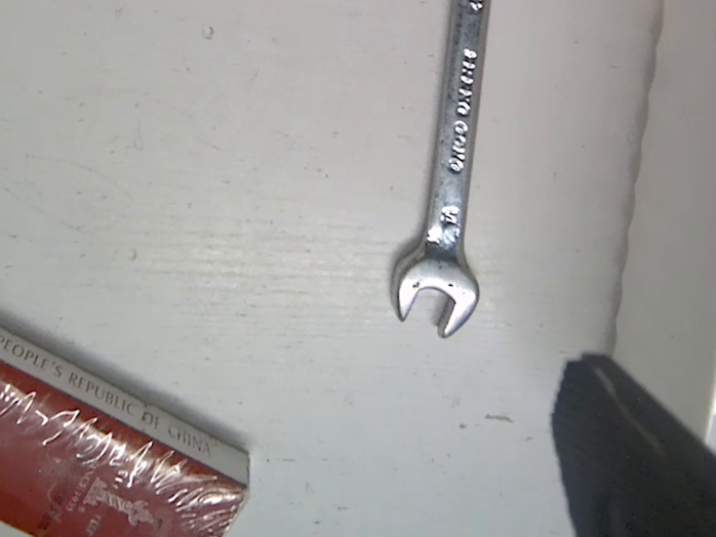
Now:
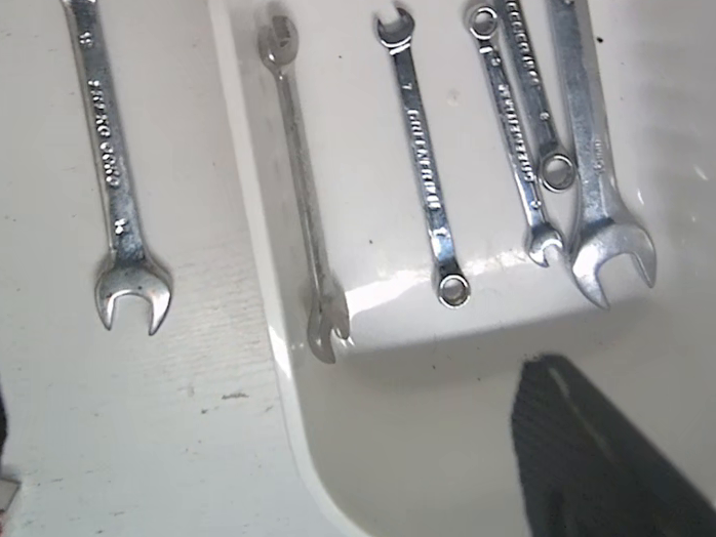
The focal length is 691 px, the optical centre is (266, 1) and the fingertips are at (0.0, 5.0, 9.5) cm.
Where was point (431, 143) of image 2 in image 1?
out of view
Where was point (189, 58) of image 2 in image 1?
[566, 54]
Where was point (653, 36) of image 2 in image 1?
out of view
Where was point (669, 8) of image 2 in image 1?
out of view
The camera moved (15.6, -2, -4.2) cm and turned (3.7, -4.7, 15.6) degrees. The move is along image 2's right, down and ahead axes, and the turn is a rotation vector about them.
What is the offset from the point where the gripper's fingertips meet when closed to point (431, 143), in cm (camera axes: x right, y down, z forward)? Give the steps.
Match in image 1: out of view, so can't triangulate
Depth ≈ 27.0 cm
Right of the camera ≈ 6.4 cm
Down from the camera ≈ 5.2 cm
From the fingertips = (right, down, depth) - fingertips = (6.4, 5.2, 27.0) - (0.0, 5.0, 9.5) = (6.4, 0.2, 17.5) cm
Between the fingers? no
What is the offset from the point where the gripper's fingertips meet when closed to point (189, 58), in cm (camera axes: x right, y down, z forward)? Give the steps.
Match in image 1: (566, 54)
Lens distortion: small
Without the rotation = (566, 54) rotated by (-3.7, 4.7, -15.6) degrees = (646, 7)
Disparity in x = 646 - 189 = 457 px
Pixels from centre = 646 - 266 = 380 px
Depth = (focal length · move right - pixels from centre · move ahead) / disparity = (691 · 15.6 - 380 · (-4.2)) / 457 = (10779.6 - (-1596)) / 457 = 12375.6 / 457 = 27.1 cm
Right of the camera = (x - centre x) · depth / focal length = (189 - 266) · 27.1 / 691 = -3.0 cm
Down from the camera = (y - centre y) · depth / focal length = (58 - 1) · 27.1 / 691 = 2.2 cm
From the fingertips = (right, down, depth) - fingertips = (-3.0, 2.2, 27.1) - (0.0, 5.0, 9.5) = (-3.0, -2.8, 17.6) cm
Between the fingers? no
